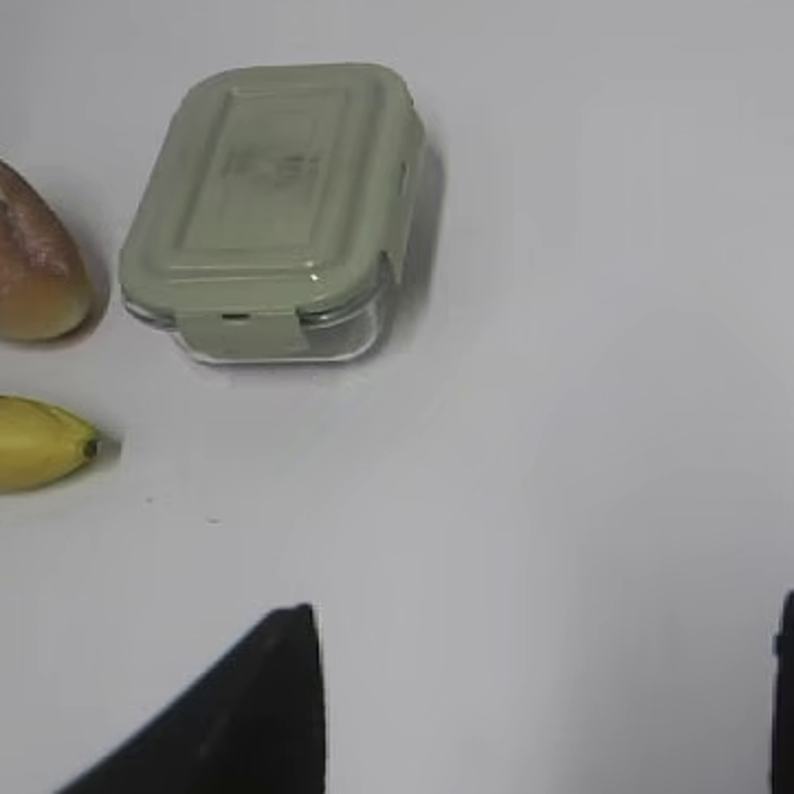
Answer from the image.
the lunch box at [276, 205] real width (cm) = 10.7
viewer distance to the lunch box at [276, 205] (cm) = 41.6
